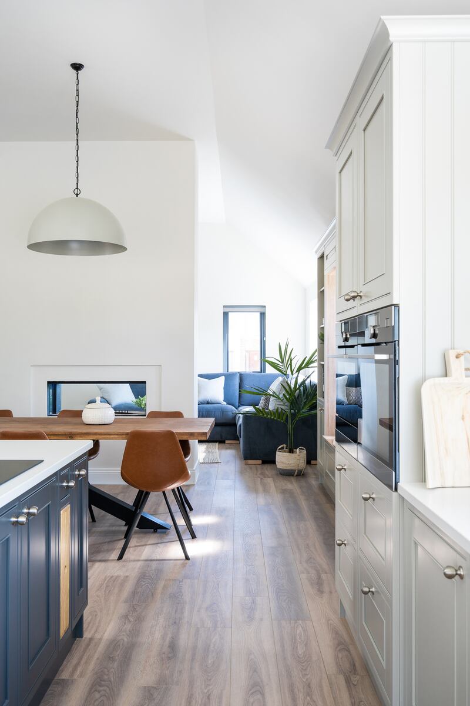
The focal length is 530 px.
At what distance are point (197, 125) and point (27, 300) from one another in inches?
84.9

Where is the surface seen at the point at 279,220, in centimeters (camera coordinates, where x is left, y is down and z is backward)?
(-50, -149, -594)

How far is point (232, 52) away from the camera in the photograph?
3.21m

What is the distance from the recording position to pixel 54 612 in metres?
1.81

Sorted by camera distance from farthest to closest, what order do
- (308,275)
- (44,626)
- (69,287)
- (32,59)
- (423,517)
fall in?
(308,275)
(69,287)
(32,59)
(44,626)
(423,517)

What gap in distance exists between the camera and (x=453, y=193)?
5.18 ft

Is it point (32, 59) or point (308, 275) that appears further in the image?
point (308, 275)

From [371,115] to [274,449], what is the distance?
426 cm

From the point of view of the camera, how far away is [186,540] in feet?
11.0

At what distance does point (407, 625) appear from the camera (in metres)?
1.51

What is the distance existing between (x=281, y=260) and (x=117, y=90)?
14.5 feet

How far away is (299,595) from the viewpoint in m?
2.61

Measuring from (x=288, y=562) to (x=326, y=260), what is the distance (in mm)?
2466

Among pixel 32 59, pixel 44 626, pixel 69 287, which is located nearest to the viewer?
pixel 44 626

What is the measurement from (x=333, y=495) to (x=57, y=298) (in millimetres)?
2957

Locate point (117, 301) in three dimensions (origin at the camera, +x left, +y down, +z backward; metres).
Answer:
(1.07, -0.47, -4.82)

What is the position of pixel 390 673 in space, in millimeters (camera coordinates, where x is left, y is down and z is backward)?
(-466, 958, -1582)

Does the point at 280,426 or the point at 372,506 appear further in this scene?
the point at 280,426

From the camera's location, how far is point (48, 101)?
4059mm

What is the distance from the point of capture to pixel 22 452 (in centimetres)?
202

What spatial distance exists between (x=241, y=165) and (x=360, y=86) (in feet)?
10.5

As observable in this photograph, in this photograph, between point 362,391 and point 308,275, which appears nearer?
point 362,391

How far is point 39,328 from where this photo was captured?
15.8 ft
